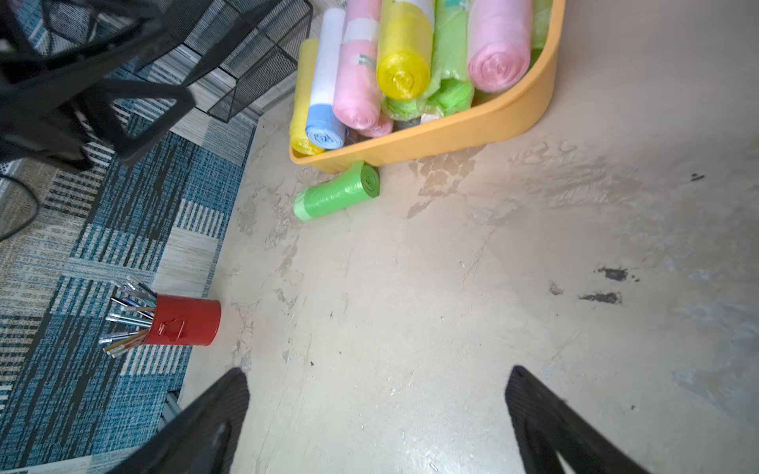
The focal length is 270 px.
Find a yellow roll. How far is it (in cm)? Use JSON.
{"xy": [404, 56], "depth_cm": 22.1}
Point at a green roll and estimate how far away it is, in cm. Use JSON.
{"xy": [354, 186], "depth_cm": 34.9}
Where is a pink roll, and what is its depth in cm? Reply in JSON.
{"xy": [499, 18], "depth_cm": 20.4}
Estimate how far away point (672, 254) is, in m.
0.177
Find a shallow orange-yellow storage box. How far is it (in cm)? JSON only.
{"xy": [504, 117], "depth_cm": 22.3}
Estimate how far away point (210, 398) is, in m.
0.078
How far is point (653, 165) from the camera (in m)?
0.196
